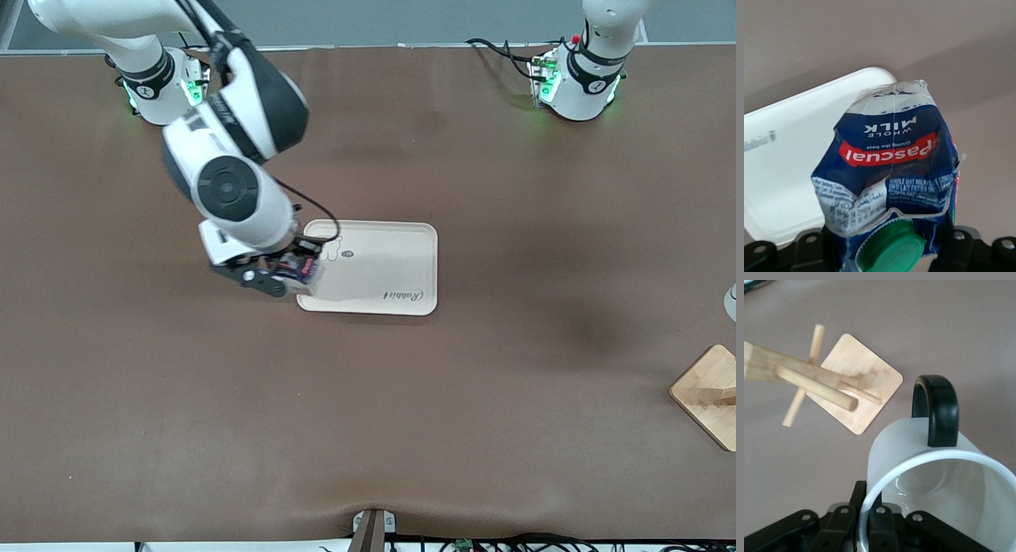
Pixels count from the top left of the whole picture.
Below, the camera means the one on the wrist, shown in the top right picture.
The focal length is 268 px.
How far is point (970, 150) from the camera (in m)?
0.418
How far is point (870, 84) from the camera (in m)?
0.362
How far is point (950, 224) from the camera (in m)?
0.124
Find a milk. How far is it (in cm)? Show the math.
Position in the image: (889, 168)
Edge pixels: (818, 202), (959, 161)
Apparent size = √((959 − 818)² + (202 − 161)²) = 147 px
Physical size ≈ 6.3 cm
Distance = focal length × physical size ÷ apparent size = 268 × 6.3 ÷ 147 = 11.5 cm
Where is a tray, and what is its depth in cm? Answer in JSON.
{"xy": [763, 161], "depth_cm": 38.7}
